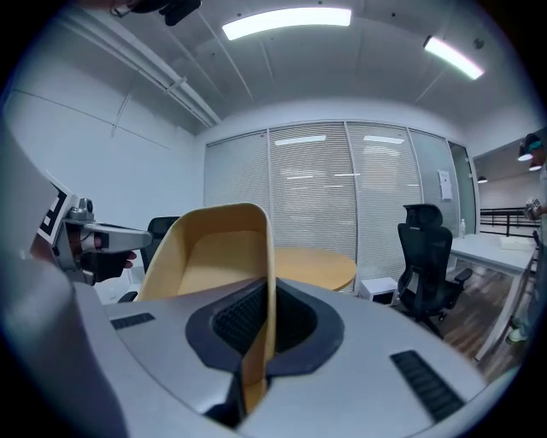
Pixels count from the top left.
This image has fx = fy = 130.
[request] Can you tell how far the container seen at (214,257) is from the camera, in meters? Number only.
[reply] 0.150
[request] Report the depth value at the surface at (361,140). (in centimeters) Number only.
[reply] 142.4
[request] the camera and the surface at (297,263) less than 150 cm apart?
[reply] yes
